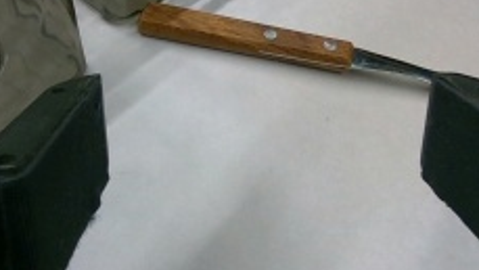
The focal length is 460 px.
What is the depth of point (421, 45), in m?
0.226
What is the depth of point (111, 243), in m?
0.150
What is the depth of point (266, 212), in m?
0.162
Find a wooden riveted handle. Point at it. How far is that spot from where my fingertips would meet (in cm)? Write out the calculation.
Where the fingertips would meet: pixel (268, 99), depth: about 11.4 cm
Wooden riveted handle: pixel (166, 21), depth: about 20.8 cm
Forward = object depth - fingertip depth = 20.8 - 11.4 = 9.4 cm
Right of the fingertips: about -3.9 cm
Down from the fingertips: about -2.9 cm
Straight-line distance = sqrt(forward^2 + right^2 + down^2) = sqrt(9.4^2 + (-3.9)^2 + (-2.9)^2) = 10.6 cm
